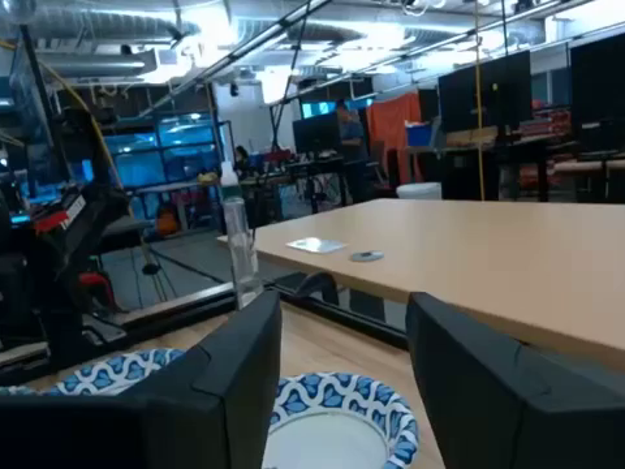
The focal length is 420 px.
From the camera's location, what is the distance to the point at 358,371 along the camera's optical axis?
52.5 cm

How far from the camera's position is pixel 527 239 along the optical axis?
884 millimetres

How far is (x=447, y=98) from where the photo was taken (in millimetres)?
3153

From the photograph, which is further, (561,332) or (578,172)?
(578,172)

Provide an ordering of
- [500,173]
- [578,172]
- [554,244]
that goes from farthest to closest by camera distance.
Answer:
[500,173] > [578,172] > [554,244]

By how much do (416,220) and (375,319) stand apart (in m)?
0.65

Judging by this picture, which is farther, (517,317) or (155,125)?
(155,125)

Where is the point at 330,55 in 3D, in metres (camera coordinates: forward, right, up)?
(5.335, 0.217, 2.252)

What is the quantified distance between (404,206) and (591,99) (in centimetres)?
262.8

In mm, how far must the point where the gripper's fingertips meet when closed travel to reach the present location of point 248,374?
41

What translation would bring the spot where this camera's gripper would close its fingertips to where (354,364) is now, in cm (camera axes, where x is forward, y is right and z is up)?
(43.4, 4.5, -14.7)

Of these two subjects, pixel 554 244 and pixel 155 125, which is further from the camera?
pixel 155 125

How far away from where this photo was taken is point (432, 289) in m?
0.67

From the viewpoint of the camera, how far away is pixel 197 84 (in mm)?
5224

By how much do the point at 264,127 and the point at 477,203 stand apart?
4.34 meters

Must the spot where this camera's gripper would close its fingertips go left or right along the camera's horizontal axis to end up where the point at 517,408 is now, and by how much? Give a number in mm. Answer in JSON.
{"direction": "right", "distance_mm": 22}

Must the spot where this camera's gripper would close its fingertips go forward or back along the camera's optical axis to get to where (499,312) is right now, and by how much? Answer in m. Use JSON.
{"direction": "forward", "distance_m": 0.446}

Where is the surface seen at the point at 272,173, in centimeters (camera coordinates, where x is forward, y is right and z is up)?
(473.8, -44.7, 67.6)

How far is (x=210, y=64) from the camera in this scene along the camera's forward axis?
17.321 feet

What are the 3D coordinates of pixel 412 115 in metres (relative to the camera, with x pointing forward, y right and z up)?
(5.169, 1.204, 1.445)

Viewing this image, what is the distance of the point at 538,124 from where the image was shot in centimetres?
316.1

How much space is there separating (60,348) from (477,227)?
905 mm

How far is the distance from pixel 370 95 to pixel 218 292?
4945 millimetres

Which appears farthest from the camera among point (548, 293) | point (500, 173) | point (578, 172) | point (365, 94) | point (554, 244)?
point (365, 94)

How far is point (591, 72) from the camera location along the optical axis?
3.23m

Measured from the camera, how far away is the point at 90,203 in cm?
73.4

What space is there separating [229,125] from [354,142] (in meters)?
1.58
